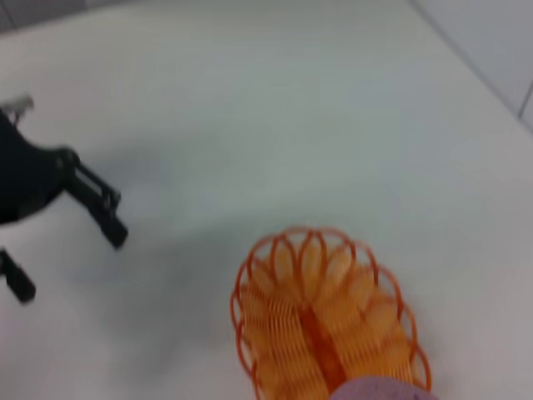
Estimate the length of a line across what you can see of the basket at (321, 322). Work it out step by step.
Physical size ≈ 13.9 cm
Edges: (231, 319), (406, 305)
Size in pixels = √((406 − 231)² + (319 − 305)²) = 176 px
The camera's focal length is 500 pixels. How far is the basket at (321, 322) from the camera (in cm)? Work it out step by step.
Depth = focal length × physical size / size in pixels = 500 × 13.9 / 176 = 39.5 cm
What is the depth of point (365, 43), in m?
0.596
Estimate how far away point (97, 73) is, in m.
0.597
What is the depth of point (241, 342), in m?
0.391
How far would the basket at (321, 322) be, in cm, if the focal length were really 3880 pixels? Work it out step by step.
Depth = focal length × physical size / size in pixels = 3880 × 13.9 / 176 = 306.4 cm
